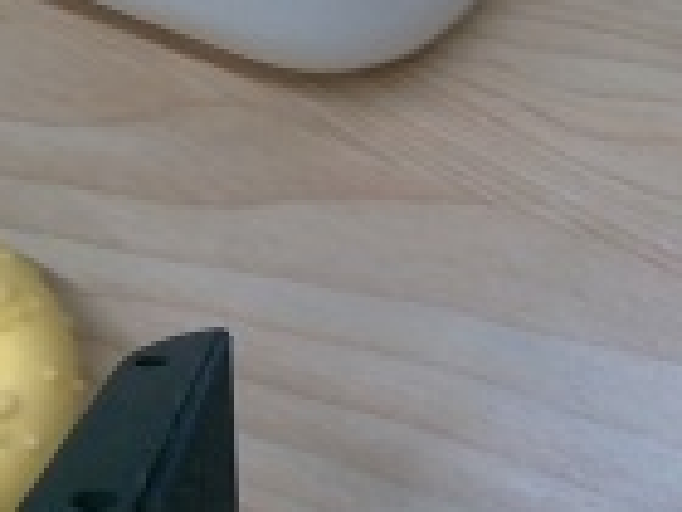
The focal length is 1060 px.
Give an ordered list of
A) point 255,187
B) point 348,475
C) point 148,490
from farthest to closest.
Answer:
point 255,187 > point 348,475 > point 148,490

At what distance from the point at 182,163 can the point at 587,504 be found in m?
0.096

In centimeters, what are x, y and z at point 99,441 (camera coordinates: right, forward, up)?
(-1.9, 8.3, -1.5)

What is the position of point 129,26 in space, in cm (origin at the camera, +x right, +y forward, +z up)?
(-4.2, 22.0, 4.5)

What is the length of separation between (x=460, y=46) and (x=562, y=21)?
0.81 inches

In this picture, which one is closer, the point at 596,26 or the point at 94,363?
the point at 94,363

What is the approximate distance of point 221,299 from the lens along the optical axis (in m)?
0.181

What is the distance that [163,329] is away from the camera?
0.588 ft

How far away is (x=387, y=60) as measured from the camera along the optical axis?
20.7 centimetres

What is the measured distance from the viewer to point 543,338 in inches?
6.73

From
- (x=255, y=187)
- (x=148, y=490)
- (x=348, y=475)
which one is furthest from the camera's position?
(x=255, y=187)

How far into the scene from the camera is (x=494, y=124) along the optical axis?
0.644 feet

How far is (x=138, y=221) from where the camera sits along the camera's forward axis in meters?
0.192

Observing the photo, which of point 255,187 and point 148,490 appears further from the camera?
point 255,187

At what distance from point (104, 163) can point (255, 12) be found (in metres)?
0.040

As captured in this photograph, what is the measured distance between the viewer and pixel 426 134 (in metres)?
0.197

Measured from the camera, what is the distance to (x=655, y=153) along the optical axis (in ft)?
0.621

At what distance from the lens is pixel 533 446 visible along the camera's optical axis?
161 millimetres

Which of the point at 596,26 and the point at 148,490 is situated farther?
the point at 596,26

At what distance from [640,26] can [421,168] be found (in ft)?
0.175

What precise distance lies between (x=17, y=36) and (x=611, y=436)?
0.142 m

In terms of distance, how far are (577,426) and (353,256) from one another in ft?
0.159

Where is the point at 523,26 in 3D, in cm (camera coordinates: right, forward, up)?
(3.6, 20.9, 4.4)
